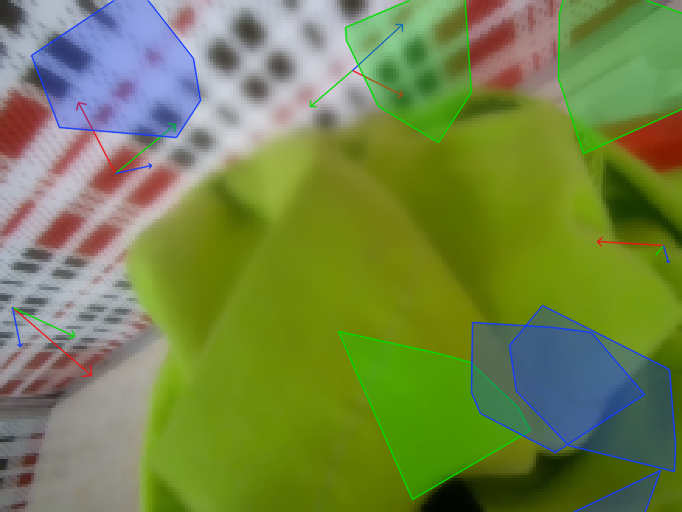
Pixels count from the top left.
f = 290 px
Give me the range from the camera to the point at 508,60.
27.4 centimetres
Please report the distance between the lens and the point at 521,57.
27.1 centimetres
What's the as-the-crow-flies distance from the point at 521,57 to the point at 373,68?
15.4 centimetres
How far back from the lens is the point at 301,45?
25.0 centimetres
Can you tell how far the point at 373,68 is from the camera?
27.5 centimetres
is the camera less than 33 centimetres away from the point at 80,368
No
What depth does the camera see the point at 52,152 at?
28.9 centimetres
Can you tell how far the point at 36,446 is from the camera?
68.2 centimetres
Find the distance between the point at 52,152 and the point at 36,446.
70.8 centimetres
